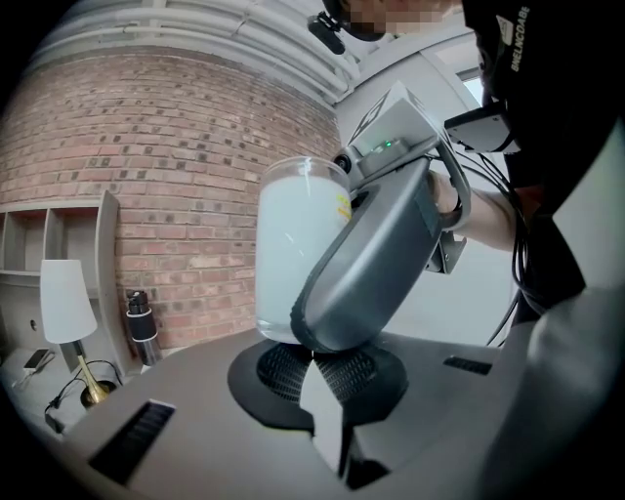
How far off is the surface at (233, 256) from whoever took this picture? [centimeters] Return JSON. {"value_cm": 59.9}
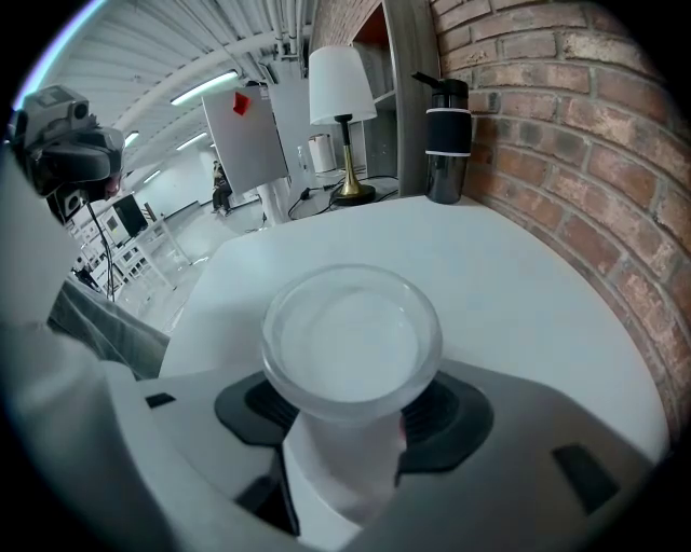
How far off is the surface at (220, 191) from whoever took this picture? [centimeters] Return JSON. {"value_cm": 266.4}
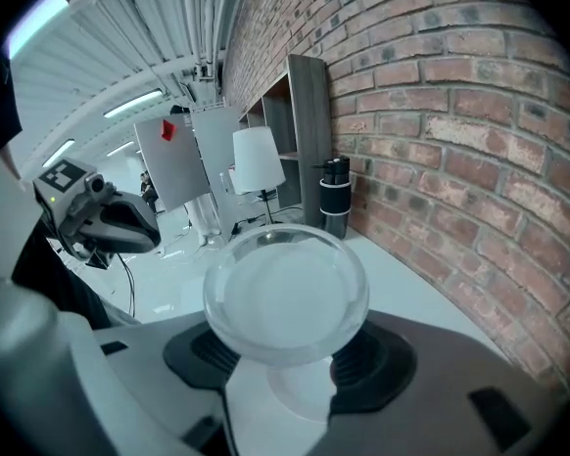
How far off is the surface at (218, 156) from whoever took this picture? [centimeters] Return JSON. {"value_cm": 134.1}
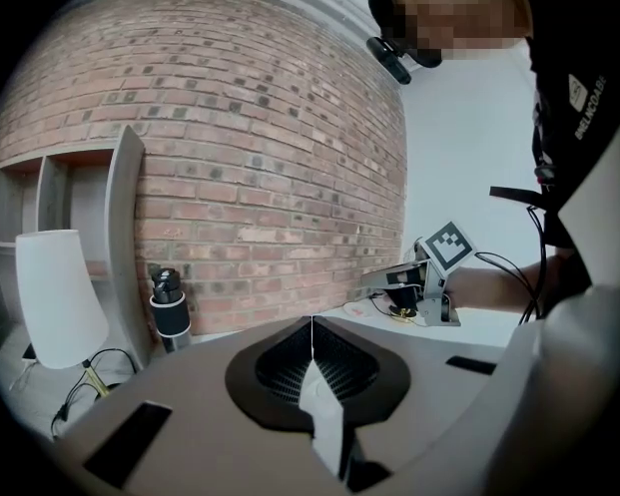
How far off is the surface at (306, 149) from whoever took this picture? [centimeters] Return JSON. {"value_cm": 50.1}
